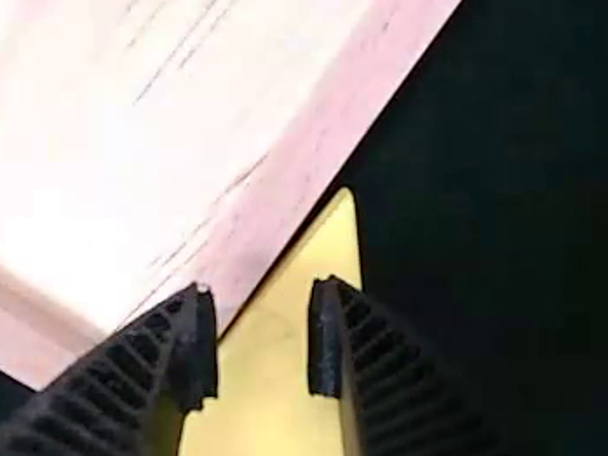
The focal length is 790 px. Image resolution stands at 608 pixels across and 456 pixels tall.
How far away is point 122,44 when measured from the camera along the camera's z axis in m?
0.129

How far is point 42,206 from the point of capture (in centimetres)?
13.6

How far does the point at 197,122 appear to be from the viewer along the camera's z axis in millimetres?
134

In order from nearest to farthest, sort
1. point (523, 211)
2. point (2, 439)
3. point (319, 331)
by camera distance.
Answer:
point (2, 439)
point (319, 331)
point (523, 211)

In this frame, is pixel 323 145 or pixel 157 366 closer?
pixel 157 366

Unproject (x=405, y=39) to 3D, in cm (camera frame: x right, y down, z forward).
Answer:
(1.7, -3.2, 13.2)

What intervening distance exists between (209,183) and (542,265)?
63 mm

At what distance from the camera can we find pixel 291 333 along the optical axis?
0.147 m

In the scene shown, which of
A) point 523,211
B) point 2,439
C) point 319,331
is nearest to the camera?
point 2,439

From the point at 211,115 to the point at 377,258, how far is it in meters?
0.040

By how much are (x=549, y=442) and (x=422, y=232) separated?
0.052 meters

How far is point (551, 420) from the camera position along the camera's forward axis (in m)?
0.158

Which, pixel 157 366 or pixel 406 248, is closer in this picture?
pixel 157 366

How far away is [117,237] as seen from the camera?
0.455ft

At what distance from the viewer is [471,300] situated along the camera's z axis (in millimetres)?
149

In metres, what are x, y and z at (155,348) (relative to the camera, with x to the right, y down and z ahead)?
(-0.021, 0.017, 0.114)

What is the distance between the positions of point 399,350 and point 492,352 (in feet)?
0.156

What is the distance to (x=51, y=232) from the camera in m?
0.137

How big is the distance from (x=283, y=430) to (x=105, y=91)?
0.072m

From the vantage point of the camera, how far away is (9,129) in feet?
0.432

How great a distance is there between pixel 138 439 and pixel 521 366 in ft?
0.279

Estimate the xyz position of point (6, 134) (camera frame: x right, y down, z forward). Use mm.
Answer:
(-50, -16, 132)
